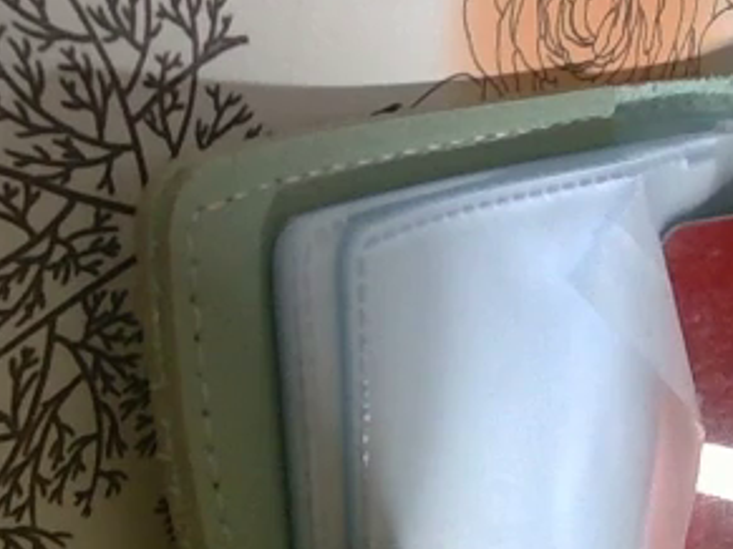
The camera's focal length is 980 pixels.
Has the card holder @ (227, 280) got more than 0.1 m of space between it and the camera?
no
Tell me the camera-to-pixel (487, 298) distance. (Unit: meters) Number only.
0.094
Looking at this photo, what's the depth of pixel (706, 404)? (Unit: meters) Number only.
0.118
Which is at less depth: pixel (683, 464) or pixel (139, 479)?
pixel (139, 479)
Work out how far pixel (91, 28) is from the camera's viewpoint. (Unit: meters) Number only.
0.070
